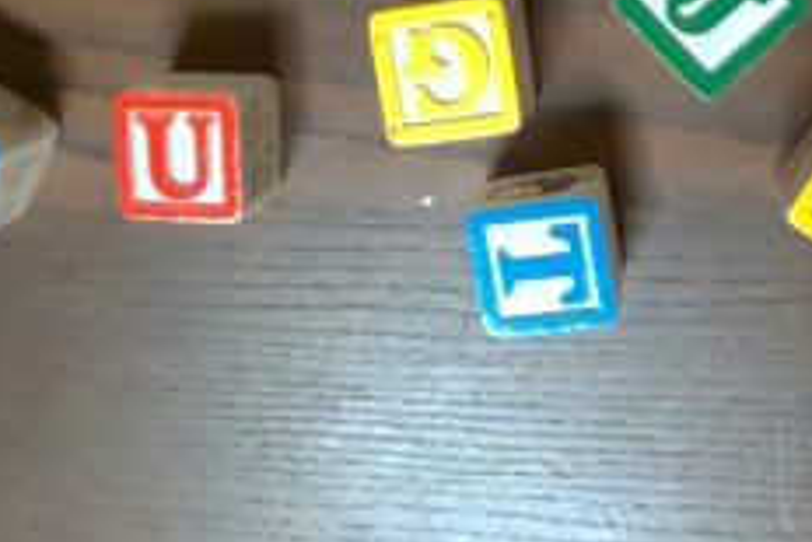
### Could you work out how the green-faced cube at (x=708, y=1) must move to reach the blue-framed block at (x=582, y=312), in terms of the camera's left/right, up/down and forward/back?
Left: 0.025m, down: 0.068m, forward: 0.017m

### Looking at the gripper camera image, is the blue-framed block at (x=582, y=312) wider than 0.02m? (Y/N)
Y

